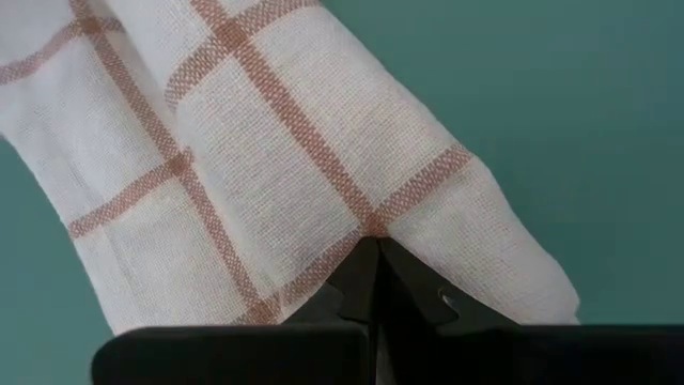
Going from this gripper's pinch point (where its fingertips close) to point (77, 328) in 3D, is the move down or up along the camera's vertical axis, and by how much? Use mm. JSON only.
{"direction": "down", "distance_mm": 33}

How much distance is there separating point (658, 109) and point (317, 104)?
0.326 feet

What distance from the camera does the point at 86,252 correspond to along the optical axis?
125 millimetres

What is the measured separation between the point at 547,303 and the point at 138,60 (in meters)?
0.156

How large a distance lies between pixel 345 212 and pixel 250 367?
0.231 feet

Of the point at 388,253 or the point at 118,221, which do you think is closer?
the point at 388,253

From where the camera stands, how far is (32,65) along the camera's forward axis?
0.127 metres

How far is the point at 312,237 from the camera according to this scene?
0.107 m

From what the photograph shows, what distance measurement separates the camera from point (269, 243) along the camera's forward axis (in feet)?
0.360

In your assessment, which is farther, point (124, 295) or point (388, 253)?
point (124, 295)

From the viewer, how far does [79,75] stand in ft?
0.404

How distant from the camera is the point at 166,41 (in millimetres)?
111

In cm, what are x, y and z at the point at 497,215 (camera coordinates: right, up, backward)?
(4.3, -0.5, -9.6)

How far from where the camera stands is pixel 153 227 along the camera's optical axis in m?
0.122

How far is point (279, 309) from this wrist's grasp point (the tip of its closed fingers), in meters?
0.037

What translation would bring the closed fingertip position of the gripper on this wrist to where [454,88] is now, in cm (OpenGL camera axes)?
(2.5, 5.4, -0.1)

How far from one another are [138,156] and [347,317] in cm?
10.2

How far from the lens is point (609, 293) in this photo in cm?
10.2

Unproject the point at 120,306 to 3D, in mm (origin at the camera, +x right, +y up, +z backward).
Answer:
(-81, -40, -123)

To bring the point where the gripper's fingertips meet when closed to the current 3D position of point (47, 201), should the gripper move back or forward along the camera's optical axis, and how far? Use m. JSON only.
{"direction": "forward", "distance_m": 0.028}

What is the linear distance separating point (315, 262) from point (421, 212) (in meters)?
0.036

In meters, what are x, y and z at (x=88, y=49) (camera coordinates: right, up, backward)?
(-0.093, 0.053, -0.123)

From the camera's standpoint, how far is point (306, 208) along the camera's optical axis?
0.107 metres
